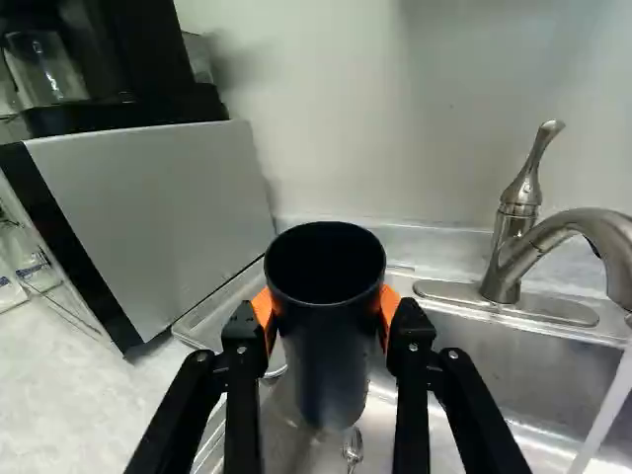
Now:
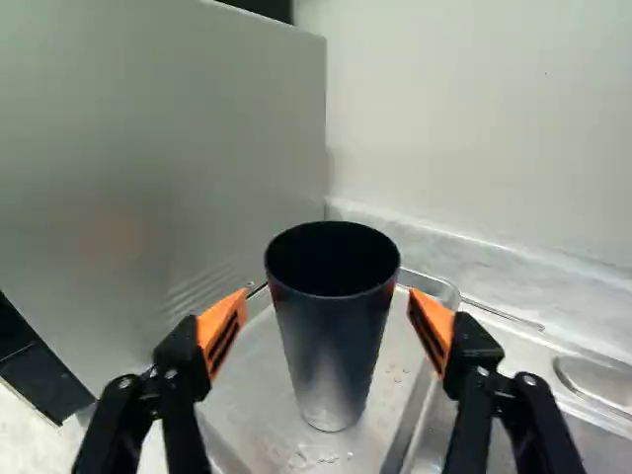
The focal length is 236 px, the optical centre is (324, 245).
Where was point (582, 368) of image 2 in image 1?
[428, 284]
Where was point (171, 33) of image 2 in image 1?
[162, 148]
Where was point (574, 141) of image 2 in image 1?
[395, 157]
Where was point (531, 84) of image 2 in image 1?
[365, 130]
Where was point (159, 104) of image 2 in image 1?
[161, 181]
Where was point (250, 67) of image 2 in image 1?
[204, 151]
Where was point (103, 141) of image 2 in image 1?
[139, 203]
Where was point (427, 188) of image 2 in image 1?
[333, 196]
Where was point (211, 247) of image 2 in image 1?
[197, 251]
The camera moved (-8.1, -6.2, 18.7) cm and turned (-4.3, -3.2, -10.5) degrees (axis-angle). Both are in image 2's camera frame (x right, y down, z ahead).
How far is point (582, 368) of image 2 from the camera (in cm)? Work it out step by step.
In image 1: (428, 284)
Lens distortion: too large to triangulate
Estimated depth: about 25.5 cm
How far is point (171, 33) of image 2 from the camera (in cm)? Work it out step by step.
In image 1: (162, 148)
Lens distortion: too large to triangulate
Estimated depth: about 16.1 cm
